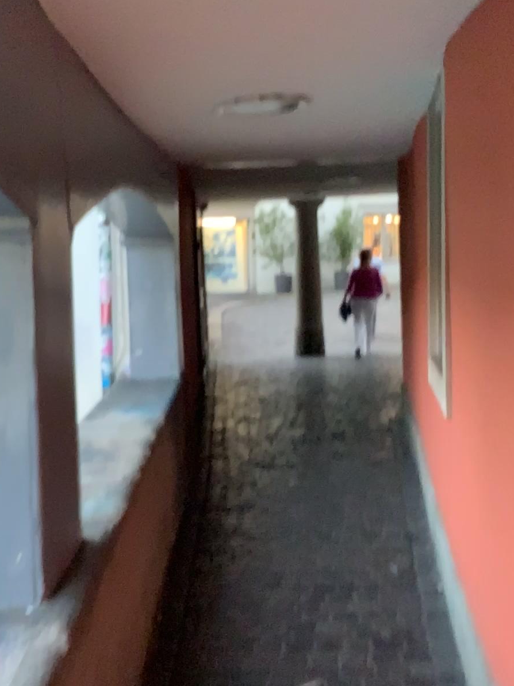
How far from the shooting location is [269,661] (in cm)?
302

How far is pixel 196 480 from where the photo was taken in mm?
4921

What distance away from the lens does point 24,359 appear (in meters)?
2.06

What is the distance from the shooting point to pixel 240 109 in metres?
3.75

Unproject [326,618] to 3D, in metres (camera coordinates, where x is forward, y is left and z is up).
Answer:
(3.37, -0.25, -1.00)

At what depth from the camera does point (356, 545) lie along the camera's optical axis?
13.8 ft

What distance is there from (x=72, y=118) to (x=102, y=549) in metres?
1.17

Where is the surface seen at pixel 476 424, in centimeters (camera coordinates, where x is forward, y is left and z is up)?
(259, -61, -23)

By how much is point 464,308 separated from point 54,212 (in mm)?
1119

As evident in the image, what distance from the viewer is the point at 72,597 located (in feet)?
6.92

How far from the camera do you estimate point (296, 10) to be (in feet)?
7.50

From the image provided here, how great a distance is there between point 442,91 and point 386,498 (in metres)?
2.57

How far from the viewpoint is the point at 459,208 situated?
8.18 ft

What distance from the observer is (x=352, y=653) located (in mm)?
3078

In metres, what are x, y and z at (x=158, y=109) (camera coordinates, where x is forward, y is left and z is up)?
(3.62, 0.39, 0.92)
